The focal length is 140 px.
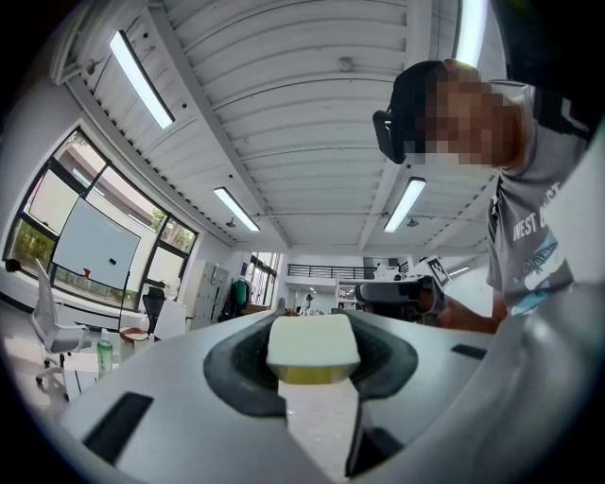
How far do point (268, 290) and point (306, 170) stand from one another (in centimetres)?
536.6

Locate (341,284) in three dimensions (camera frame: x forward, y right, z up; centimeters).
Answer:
(300.6, 82.0, -93.8)

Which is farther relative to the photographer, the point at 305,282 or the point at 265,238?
the point at 305,282

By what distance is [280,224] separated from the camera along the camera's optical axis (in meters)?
3.156

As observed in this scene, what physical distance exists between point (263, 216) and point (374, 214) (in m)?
1.980

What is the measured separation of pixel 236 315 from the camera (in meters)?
3.707

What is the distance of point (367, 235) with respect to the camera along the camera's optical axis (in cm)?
287.2

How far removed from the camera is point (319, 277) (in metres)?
5.814

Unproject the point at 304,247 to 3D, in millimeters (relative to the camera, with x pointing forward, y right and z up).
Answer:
(3948, 13, -158)

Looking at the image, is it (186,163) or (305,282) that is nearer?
(186,163)

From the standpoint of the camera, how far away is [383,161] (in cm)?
150.2

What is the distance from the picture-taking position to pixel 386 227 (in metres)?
2.198

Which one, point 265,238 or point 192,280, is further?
point 265,238

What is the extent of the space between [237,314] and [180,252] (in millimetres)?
2359

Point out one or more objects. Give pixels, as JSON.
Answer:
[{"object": "green bottle", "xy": [103, 357]}, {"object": "yellowish underside", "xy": [315, 375]}, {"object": "bowl", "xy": [133, 336]}]

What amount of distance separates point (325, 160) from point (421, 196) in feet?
5.501

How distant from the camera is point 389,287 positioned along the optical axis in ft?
0.608

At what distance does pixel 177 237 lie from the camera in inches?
107.30
